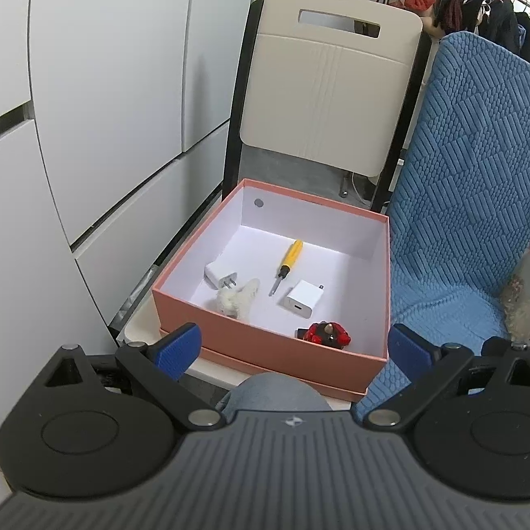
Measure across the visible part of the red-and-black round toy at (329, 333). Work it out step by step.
Actual size ≈ 6.1 cm
Edges: (307, 328), (350, 339)
Size in pixels = sqrt((350 - 307)^2 + (339 - 328)^2) = 44 px
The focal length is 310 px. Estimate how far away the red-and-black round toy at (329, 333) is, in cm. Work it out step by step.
Distance from the camera = focal length * actual size / size in pixels = 310 * 6.1 / 44 = 43.0 cm
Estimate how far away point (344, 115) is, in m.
0.527
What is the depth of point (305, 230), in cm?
65.3
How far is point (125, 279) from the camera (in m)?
0.563
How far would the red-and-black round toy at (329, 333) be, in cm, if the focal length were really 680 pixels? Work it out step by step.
Distance from the camera = focal length * actual size / size in pixels = 680 * 6.1 / 44 = 94.3 cm
